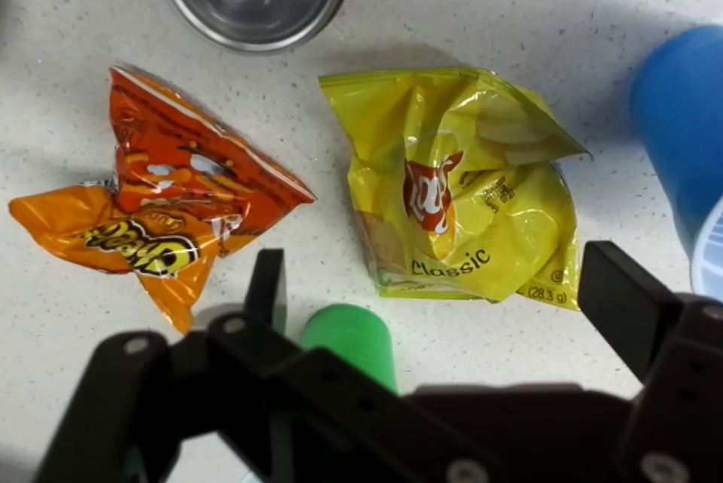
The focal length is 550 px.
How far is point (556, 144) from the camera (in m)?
0.24
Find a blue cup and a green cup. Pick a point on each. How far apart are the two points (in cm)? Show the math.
Blue cup: pixel (703, 104), depth ≈ 19.6 cm
Green cup: pixel (352, 339), depth ≈ 33.3 cm
Offset in the image plane ≈ 16.7 cm
Depth offset = 33.3 − 19.6 = 13.7 cm
Straight-line distance = √(offset in the image plane² + depth offset²) = √(16.7² + 13.7²) = 21.6 cm
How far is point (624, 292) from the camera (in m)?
0.14
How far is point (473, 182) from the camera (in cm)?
26.7
